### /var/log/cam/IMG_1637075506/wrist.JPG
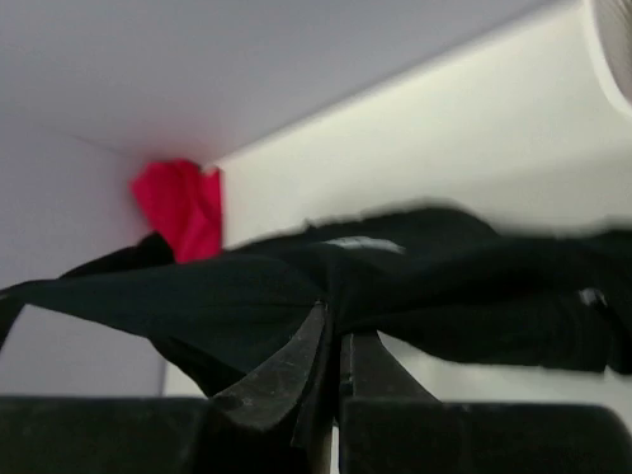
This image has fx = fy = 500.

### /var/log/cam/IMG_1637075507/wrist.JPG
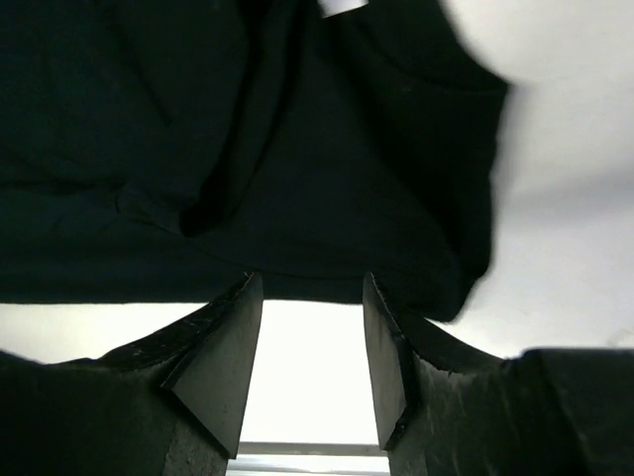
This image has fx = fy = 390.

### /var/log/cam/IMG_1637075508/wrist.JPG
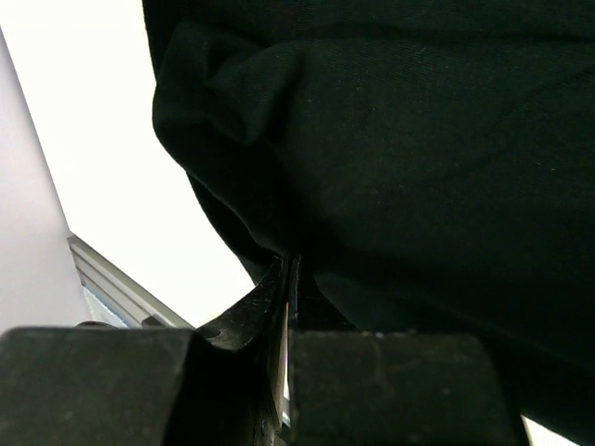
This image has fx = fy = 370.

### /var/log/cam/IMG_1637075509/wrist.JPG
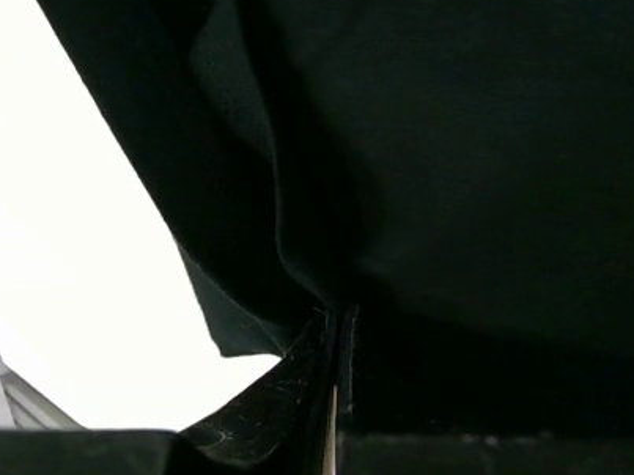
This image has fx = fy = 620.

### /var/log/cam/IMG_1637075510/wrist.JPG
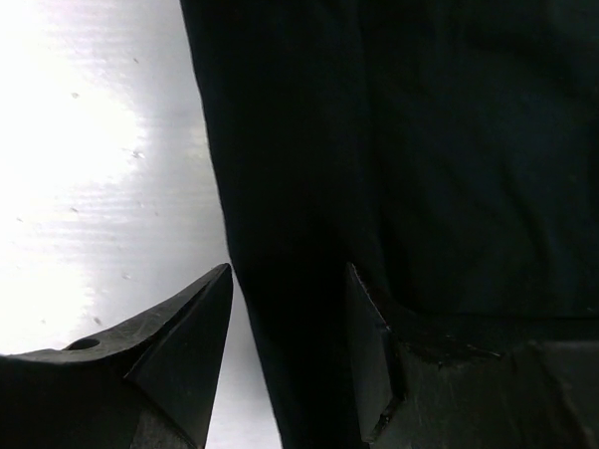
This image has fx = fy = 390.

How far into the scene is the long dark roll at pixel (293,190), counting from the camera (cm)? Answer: 16.1
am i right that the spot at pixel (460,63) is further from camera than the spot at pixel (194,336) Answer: yes
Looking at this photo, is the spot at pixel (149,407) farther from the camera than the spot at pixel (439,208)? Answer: no
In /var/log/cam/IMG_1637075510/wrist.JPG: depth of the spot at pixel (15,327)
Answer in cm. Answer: 17.0
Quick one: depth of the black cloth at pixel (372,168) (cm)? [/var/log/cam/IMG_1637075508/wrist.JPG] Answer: 12.3
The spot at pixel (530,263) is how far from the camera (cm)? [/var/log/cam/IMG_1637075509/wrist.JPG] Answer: 10.3
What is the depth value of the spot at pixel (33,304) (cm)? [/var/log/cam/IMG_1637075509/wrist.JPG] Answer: 38.8
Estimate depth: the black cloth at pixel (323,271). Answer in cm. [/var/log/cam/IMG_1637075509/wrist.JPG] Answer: 13.9
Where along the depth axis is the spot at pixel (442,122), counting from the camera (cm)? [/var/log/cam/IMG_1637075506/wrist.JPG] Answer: 61.9
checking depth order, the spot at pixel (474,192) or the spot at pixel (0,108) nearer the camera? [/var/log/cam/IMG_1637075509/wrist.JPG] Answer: spot at pixel (474,192)
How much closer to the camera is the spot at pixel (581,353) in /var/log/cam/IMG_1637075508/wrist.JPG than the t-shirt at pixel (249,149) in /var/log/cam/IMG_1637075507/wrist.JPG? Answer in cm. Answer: 12.9
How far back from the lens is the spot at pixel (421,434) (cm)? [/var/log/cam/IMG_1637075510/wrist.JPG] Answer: 6.1
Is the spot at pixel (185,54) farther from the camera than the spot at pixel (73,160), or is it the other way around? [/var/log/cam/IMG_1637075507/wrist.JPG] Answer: spot at pixel (73,160)
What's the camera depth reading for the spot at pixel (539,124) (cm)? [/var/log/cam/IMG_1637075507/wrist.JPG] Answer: 18.4
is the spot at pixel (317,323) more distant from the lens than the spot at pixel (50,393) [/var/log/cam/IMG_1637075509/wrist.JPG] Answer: no
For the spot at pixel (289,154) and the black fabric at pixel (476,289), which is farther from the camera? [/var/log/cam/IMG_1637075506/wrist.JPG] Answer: spot at pixel (289,154)
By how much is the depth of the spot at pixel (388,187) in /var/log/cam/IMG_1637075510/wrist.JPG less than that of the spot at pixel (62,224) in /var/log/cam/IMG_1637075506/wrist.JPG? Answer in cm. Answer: 70.2
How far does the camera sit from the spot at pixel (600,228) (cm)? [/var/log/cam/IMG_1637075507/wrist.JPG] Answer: 18.9
